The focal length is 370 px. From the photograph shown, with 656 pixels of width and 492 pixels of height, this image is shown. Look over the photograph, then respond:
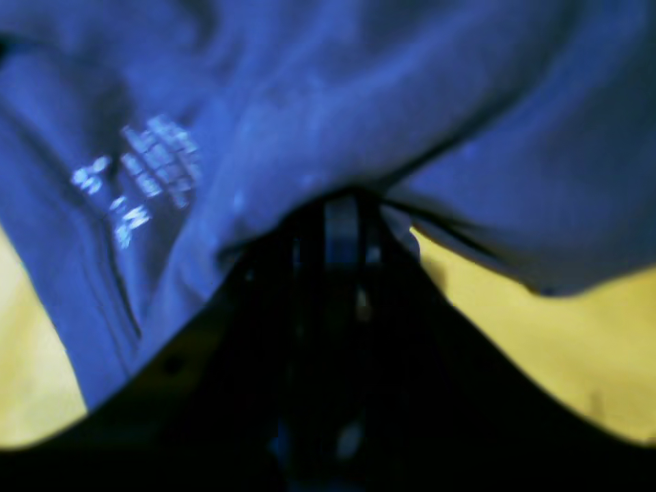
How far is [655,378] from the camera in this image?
0.327ft

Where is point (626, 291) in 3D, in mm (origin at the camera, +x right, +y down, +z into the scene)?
(83, 13, 102)

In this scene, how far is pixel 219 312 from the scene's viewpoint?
77mm

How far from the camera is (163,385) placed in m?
0.059

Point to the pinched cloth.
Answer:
[363,123]

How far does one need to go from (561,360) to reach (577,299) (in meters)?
0.018

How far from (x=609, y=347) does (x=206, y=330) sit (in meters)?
0.107

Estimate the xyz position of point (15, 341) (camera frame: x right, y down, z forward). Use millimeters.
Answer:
(-113, 34, 133)

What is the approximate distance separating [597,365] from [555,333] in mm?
14

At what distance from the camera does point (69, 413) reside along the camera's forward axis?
0.128 m

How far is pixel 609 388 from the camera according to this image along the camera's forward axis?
101mm

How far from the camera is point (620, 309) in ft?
0.334

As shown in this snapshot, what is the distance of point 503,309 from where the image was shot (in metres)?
0.106

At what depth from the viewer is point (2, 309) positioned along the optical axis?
0.439 feet
